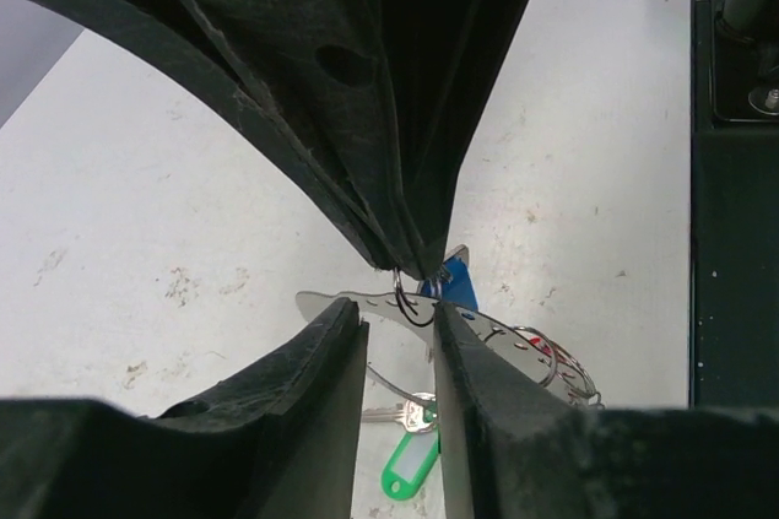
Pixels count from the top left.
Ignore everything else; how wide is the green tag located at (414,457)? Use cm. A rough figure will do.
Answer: 2cm
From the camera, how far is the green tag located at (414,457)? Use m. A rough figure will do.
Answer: 0.30m
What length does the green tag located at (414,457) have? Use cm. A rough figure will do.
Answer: 4cm
